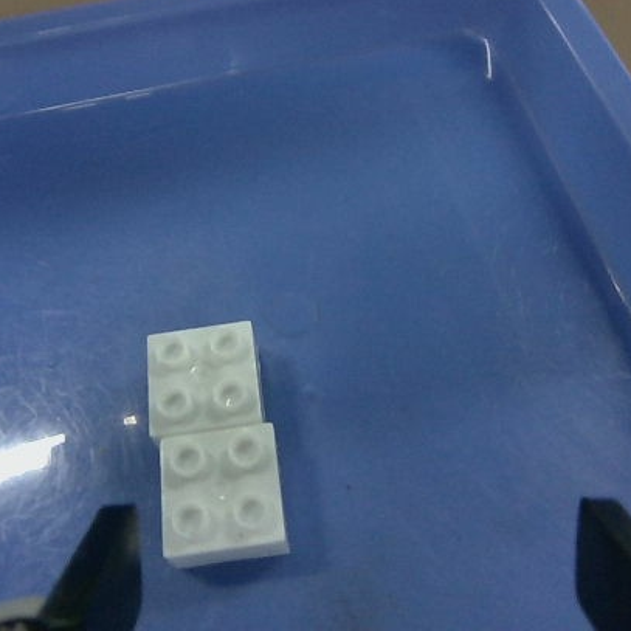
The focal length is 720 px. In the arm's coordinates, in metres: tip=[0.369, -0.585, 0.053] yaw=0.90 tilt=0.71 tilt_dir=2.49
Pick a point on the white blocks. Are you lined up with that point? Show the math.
White blocks: at (208, 442)
Spot straight below the gripper: (348, 565)
Offset right in the image ~ -0.038 m
Offset up in the image ~ 0.029 m
Image right, in the arm's axes = (cos(yaw), sin(yaw)) = (cos(0.90), sin(0.90)) = (0.622, 0.783)
Image up, in the arm's axes = (-sin(yaw), cos(yaw)) = (-0.783, 0.622)
Move = offset right * image right + offset up * image up = -0.038 * (0.622, 0.783) + 0.029 * (-0.783, 0.622) = (-0.046, -0.012) m
Goal = tip + move = (0.369, -0.585) + (-0.046, -0.012) = (0.323, -0.597) m
Distance to move = sqrt((-0.046)**2 + (-0.012)**2) = 0.048 m
Lined up (within 0.02 m)? 0.048 >= 0.02, so no
